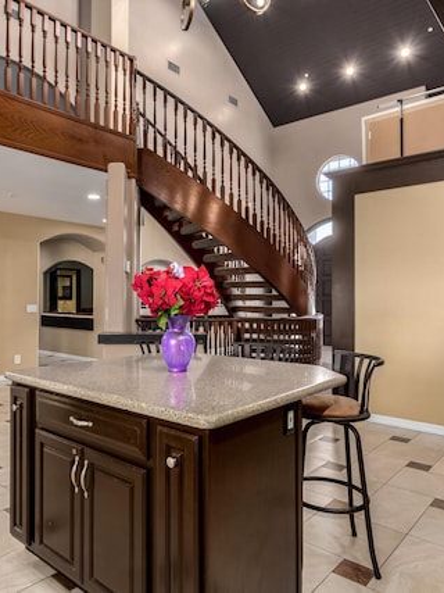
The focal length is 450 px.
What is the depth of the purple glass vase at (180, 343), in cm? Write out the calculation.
Edge pixels: (178, 314), (178, 372)
True size: about 27.2 cm
Size in pixels = 372 - 314 = 58 px
Distance = focal length * true size / size in pixels = 450 * 27.2 / 58 = 211.0 cm
